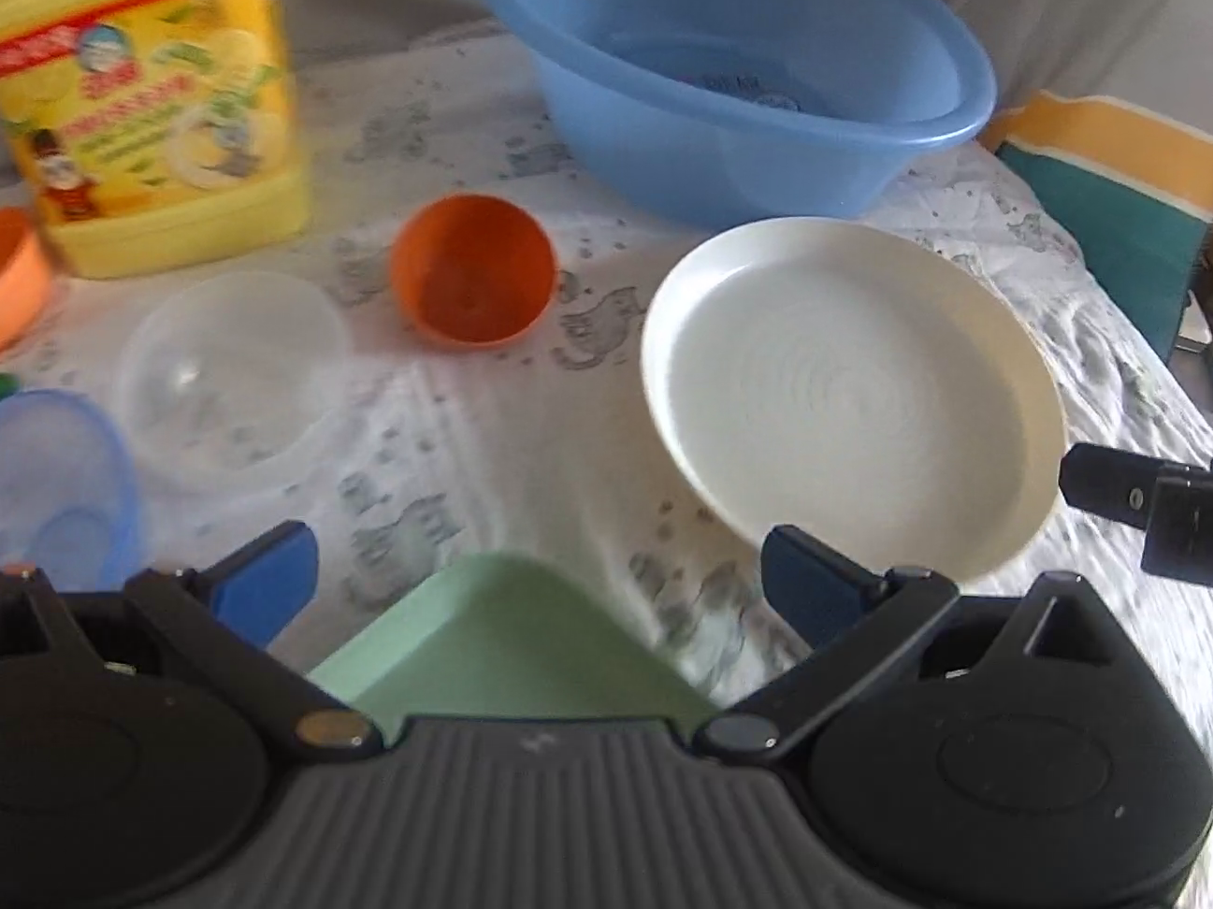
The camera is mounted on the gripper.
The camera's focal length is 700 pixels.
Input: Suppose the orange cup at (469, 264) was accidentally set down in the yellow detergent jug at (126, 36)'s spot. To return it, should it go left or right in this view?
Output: right
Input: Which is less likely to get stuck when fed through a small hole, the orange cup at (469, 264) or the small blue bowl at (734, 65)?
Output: the orange cup
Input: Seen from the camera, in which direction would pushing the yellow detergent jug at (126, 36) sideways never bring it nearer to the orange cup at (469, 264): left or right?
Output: left
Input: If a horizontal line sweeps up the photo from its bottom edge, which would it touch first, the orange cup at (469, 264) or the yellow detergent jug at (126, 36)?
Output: the orange cup
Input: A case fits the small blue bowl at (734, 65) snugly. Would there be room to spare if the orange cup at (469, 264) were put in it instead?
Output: yes
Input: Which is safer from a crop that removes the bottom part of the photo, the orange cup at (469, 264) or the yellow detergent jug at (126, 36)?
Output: the yellow detergent jug
